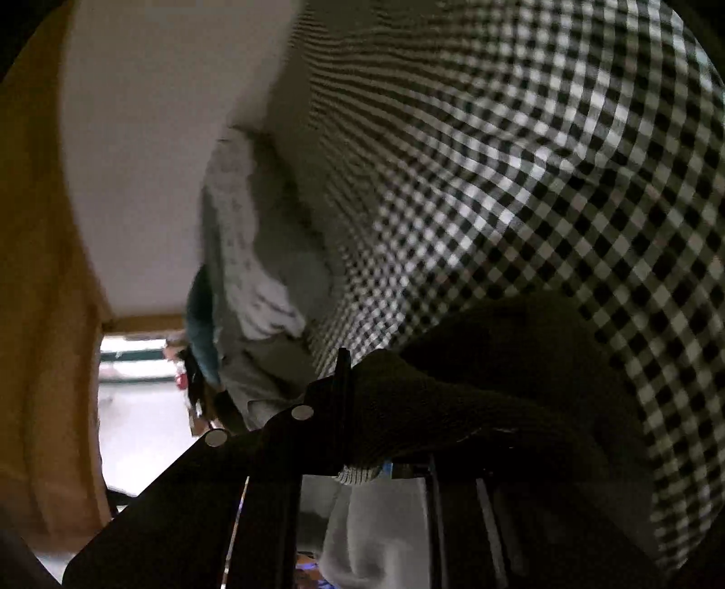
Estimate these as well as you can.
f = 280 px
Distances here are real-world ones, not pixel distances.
> How long would a straight line from the spot at pixel (340, 275) to the spot at pixel (239, 162) be?
0.554 metres
> How long would a straight line from the spot at pixel (263, 394) to the spot at pixel (250, 127) be?
0.823 metres
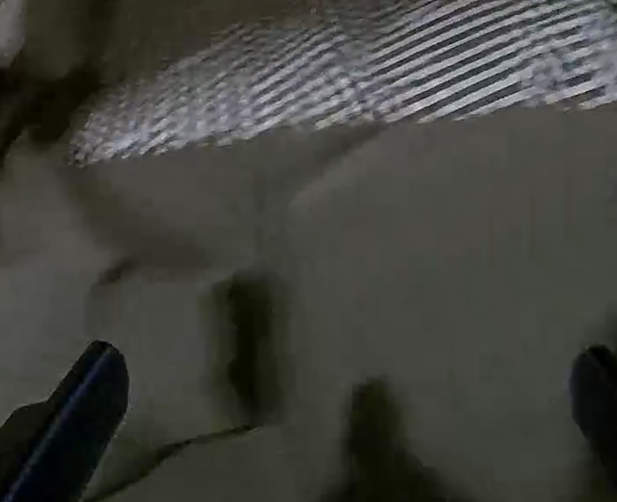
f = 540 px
> How long would a straight line from the spot at pixel (203, 101) to the spot at pixel (122, 27) be?
0.250 metres
> How long would a straight line from the spot at pixel (72, 121) to the spot at pixel (590, 87) be?
0.413 metres
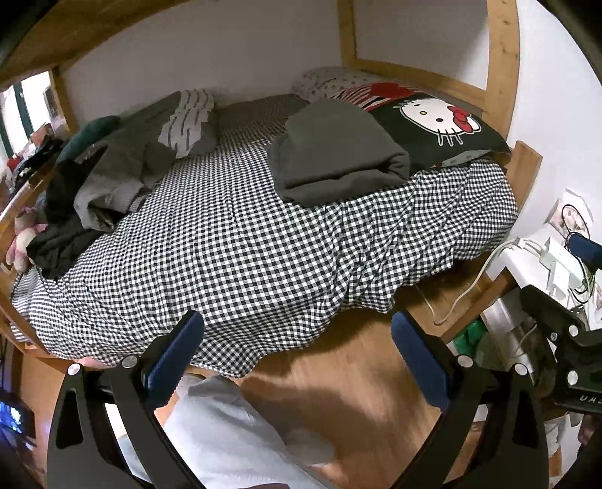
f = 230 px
> How long would a straight line from the spot at pixel (247, 390) to the spot at pixel (298, 226) be?
0.574 metres
> How long would a straight line from the spot at pixel (176, 278) to the spot at pixel (429, 177) be?
0.561 metres
